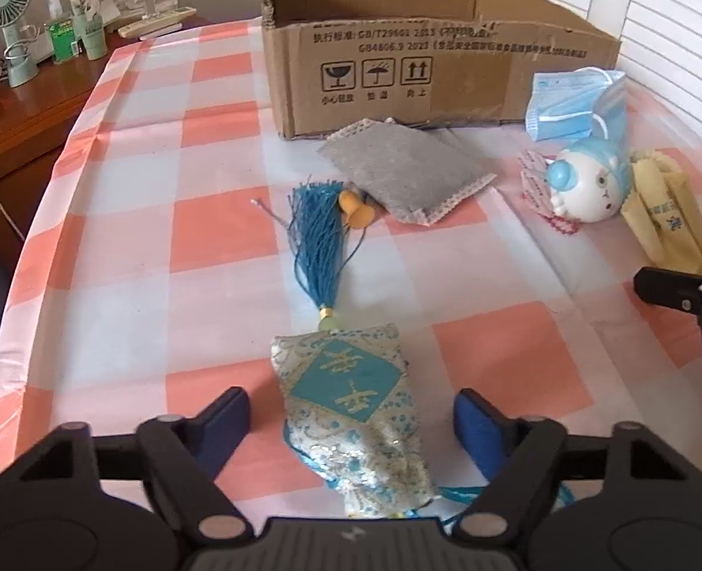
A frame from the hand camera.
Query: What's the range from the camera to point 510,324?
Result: 0.184 meters.
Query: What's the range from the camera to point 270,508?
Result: 0.134 meters.
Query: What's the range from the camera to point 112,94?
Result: 0.331 meters.
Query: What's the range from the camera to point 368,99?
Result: 0.257 meters.
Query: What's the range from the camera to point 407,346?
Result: 0.178 meters.
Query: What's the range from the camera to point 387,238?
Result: 0.218 meters.
